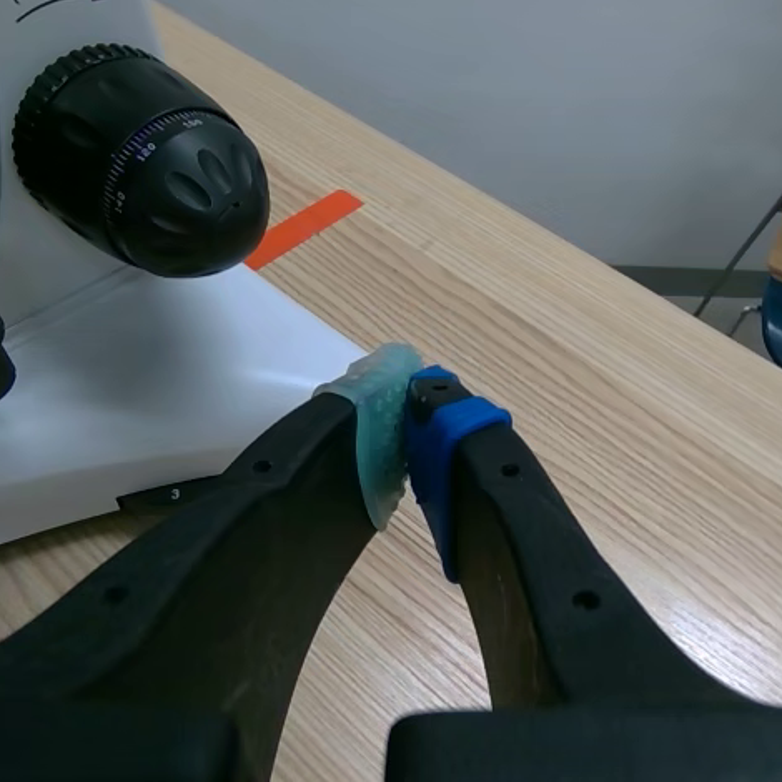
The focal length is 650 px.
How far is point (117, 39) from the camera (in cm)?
18.2
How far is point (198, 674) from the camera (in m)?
0.069
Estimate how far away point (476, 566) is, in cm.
9.4
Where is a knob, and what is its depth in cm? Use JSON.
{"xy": [177, 168], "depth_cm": 16.4}
